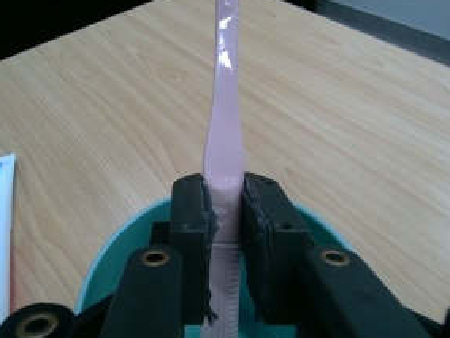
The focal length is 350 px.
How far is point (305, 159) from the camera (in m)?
0.263
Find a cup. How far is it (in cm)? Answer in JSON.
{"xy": [111, 261], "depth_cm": 10.5}
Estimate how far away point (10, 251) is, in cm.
22.9
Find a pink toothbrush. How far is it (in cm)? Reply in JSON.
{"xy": [222, 142], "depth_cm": 9.8}
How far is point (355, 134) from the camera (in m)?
0.276
